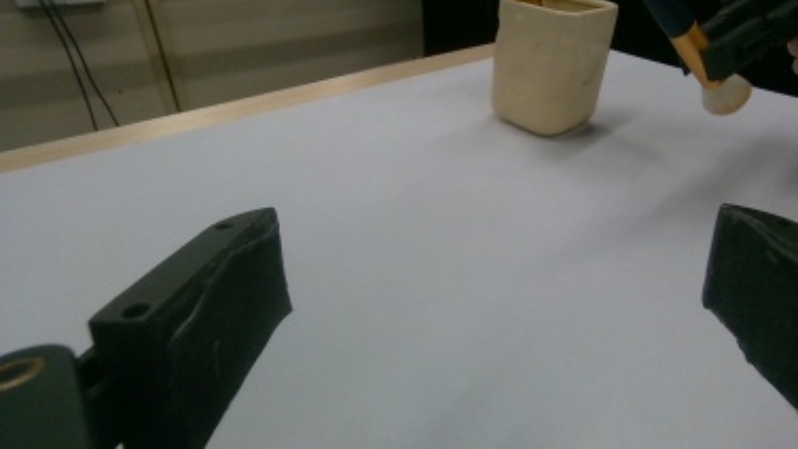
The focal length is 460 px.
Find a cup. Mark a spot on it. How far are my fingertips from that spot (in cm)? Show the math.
Where the fingertips would meet: pixel (488, 225), depth ≈ 11.4 cm
Cup: pixel (555, 34), depth ≈ 36.1 cm
Forward = object depth - fingertip depth = 36.1 - 11.4 = 24.7 cm
Right of the fingertips ≈ 7.4 cm
Down from the fingertips ≈ -13.4 cm
Total distance = √(forward² + right² + down²) = √(24.7² + 7.4² + (-13.4)²) = 29.1 cm
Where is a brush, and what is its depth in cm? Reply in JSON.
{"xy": [724, 94], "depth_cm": 29.9}
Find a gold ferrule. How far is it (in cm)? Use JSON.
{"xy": [691, 43], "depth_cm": 28.4}
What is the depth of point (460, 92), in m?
0.494
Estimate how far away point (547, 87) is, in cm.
38.5
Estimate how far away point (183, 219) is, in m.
0.291
